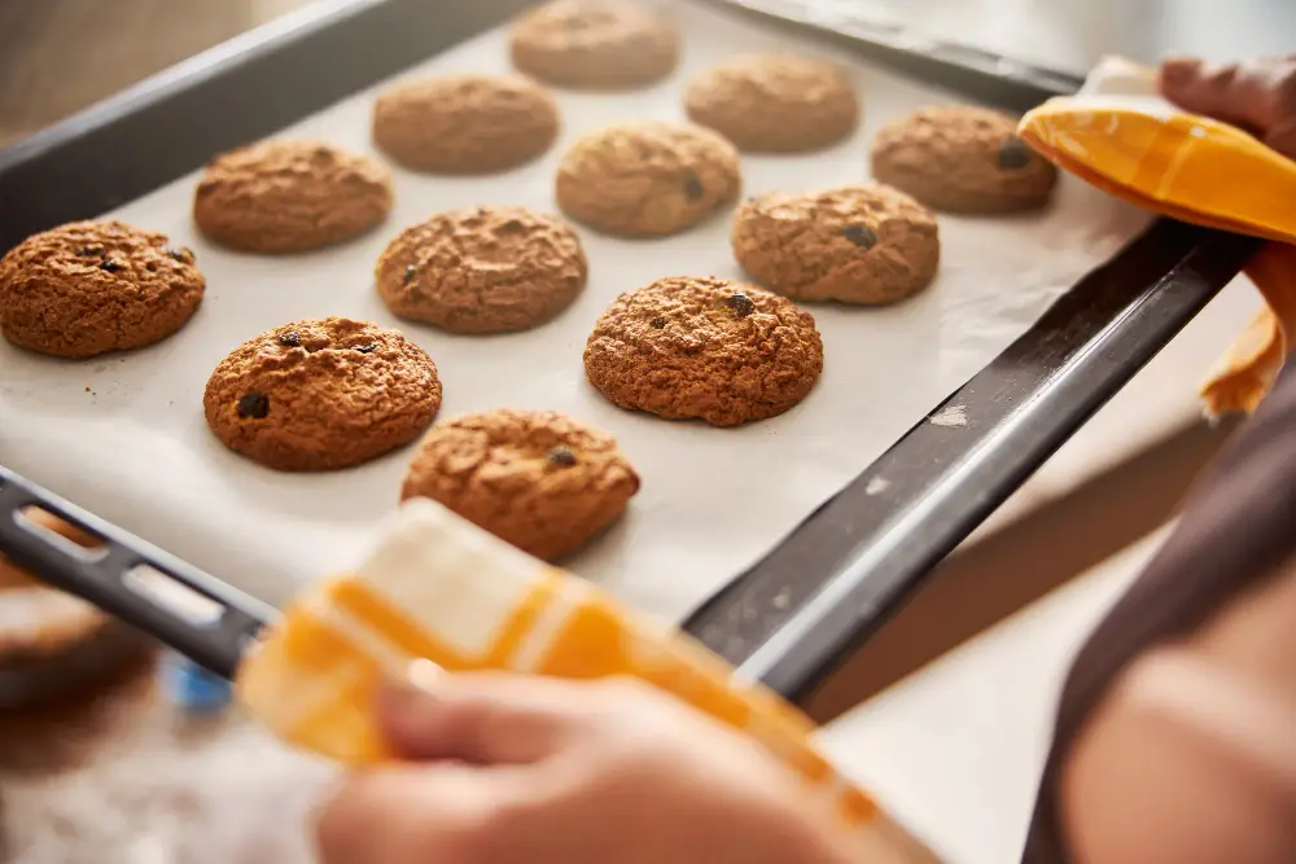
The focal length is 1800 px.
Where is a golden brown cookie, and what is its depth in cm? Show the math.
Position in the image: (322, 395)
Edge pixels: (202, 406), (438, 382)
Apparent size = √((438 − 202)² + (406 − 382)²) = 237 px
True size ≈ 6.4 cm
Depth = focal length × true size ÷ apparent size = 1800 × 6.4 ÷ 237 = 48.6 cm
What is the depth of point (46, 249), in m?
0.526
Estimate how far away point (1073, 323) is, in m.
0.512
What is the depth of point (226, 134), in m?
0.613
